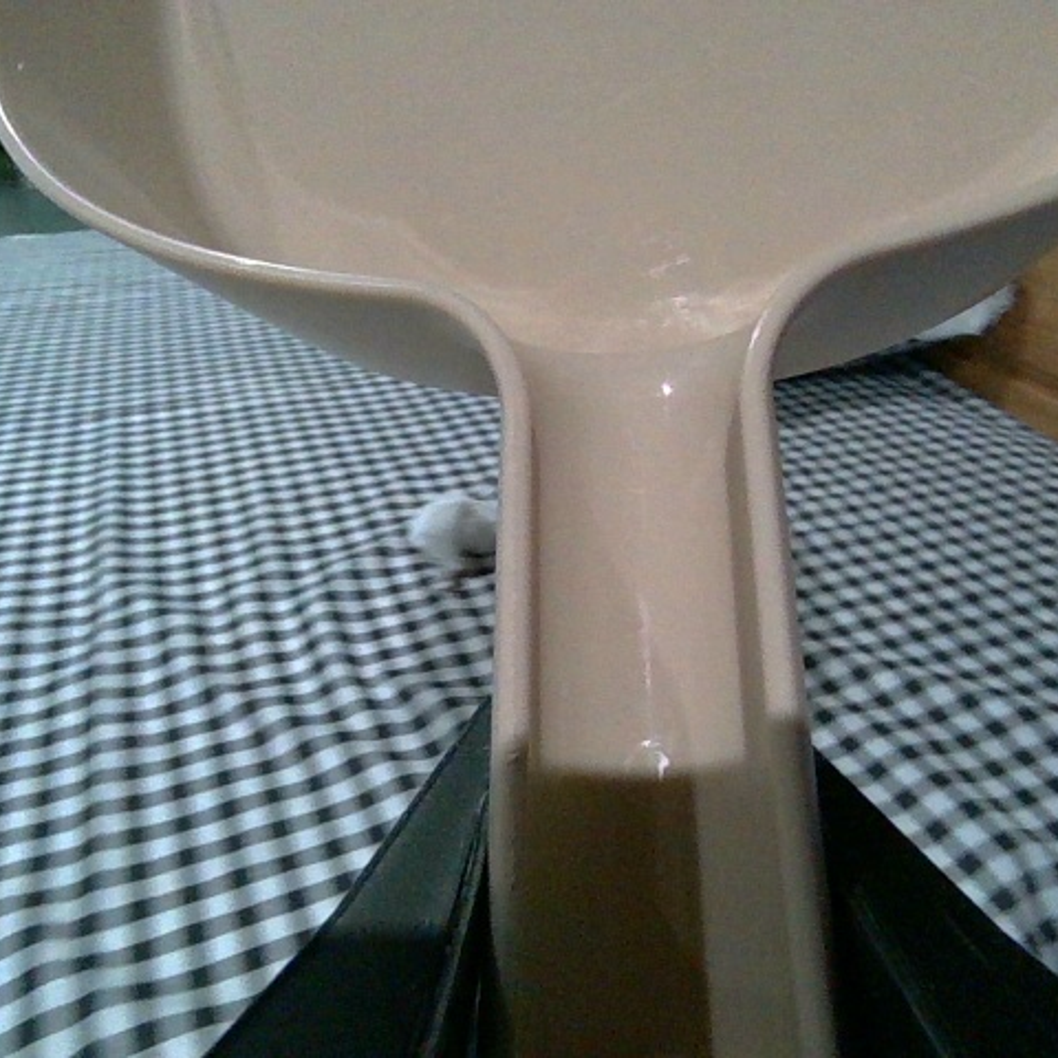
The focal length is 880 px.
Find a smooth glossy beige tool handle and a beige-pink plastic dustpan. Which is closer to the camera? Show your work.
Smooth glossy beige tool handle: at (653, 847), depth ≈ 8.2 cm
Beige-pink plastic dustpan: at (616, 214), depth ≈ 16.7 cm
Comparison: 8.2 < 16.7
Answer: smooth glossy beige tool handle
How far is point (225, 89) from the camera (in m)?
0.18
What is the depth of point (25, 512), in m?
0.66
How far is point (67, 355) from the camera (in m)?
0.92
